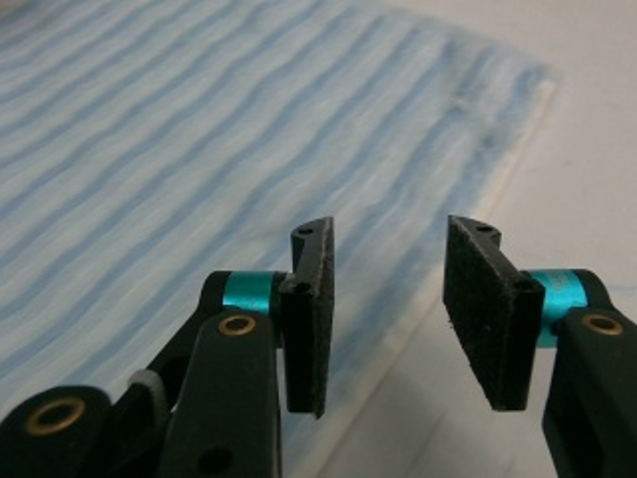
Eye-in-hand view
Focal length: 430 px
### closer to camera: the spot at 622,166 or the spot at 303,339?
spot at 303,339

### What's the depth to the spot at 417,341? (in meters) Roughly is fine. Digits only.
0.12

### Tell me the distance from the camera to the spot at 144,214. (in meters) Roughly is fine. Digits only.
0.16

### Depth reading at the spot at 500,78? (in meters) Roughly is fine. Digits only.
0.18

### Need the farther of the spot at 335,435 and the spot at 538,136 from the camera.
spot at 538,136

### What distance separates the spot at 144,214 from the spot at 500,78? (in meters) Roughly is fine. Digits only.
0.15

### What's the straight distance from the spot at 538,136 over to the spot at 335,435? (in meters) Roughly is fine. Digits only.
0.13

